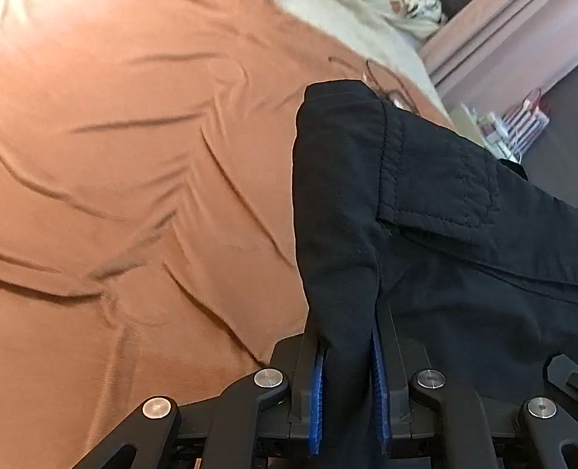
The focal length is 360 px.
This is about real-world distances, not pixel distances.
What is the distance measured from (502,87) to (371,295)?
178.0cm

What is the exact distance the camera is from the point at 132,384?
223mm

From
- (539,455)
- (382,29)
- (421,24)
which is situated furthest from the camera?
(421,24)

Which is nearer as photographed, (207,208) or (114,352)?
(114,352)

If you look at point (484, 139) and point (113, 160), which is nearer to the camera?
point (113, 160)

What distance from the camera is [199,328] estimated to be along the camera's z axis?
27.7 cm

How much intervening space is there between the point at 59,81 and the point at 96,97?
0.158 feet

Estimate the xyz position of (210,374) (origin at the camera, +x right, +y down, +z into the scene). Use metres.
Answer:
(-0.062, 0.107, 0.261)

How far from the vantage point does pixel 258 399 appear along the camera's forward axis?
0.245 feet

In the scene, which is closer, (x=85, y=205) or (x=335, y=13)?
(x=85, y=205)

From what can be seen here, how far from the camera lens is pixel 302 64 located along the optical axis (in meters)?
0.590

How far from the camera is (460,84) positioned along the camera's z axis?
1.445 meters

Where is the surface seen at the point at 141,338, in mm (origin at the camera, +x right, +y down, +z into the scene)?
(-110, 76, 246)

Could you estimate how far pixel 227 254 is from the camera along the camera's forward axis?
1.073 feet

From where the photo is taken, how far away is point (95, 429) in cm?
19.0

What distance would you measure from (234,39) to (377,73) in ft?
1.441

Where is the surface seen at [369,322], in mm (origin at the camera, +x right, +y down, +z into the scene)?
(23, 26, 101)

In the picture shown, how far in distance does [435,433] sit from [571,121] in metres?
1.910

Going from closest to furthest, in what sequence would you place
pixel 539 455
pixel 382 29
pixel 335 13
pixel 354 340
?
1. pixel 539 455
2. pixel 354 340
3. pixel 335 13
4. pixel 382 29

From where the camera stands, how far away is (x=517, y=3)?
3.543 feet

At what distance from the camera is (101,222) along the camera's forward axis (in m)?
0.269

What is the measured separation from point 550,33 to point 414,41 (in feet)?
2.209

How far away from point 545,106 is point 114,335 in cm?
200.3
